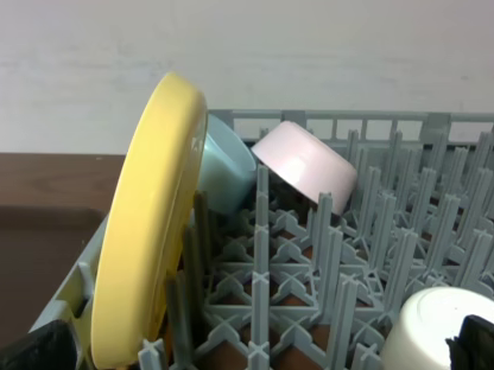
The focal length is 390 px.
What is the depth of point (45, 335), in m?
0.08
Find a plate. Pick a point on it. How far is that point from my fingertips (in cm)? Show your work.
Where the fingertips would meet: at (257, 353), depth ≈ 9.5 cm
Plate: at (149, 219), depth ≈ 16.9 cm
Ahead = object depth - fingertip depth = 16.9 - 9.5 = 7.4 cm
Right of the fingertips ≈ -4.8 cm
Down from the fingertips ≈ -3.1 cm
Distance = √(ahead² + right² + down²) = √(7.4² + (-4.8)² + (-3.1)²) = 9.3 cm
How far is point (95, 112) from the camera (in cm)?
57.9
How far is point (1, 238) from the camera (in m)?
0.42
